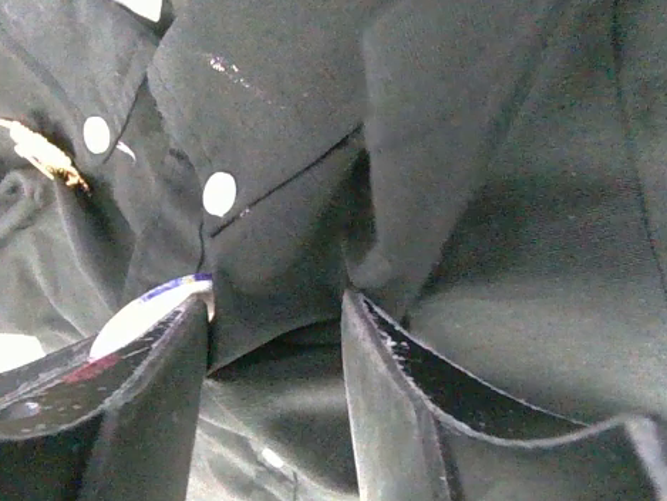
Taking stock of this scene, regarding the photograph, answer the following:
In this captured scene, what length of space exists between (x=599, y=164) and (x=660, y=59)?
0.98 inches

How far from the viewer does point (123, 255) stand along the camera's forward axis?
23.1 centimetres

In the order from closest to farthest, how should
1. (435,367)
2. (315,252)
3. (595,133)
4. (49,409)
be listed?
1. (49,409)
2. (435,367)
3. (595,133)
4. (315,252)

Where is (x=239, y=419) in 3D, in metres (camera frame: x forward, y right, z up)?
(0.173, -0.029, -0.052)

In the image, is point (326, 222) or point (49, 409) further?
point (326, 222)

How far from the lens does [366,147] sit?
131 millimetres

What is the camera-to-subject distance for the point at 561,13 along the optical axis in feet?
0.356

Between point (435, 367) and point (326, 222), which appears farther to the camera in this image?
point (326, 222)

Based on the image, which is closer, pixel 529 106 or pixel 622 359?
pixel 529 106

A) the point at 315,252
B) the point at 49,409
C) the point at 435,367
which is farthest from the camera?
the point at 315,252

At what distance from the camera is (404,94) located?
0.120 metres

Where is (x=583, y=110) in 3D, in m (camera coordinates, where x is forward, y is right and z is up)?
(0.120, 0.052, 0.030)

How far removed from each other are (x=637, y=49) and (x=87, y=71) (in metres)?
0.155

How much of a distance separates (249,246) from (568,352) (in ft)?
0.298

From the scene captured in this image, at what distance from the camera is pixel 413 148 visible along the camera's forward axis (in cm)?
12.5

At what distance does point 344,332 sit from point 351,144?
0.045 metres

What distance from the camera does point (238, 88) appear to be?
134 millimetres

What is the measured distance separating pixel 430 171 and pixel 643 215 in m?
0.048

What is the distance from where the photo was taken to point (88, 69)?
17.3cm

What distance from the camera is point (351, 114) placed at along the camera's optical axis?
0.128 m

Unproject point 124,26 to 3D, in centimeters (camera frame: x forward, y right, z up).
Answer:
(15.4, -6.1, 6.5)

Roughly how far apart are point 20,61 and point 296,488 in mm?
242

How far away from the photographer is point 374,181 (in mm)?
131
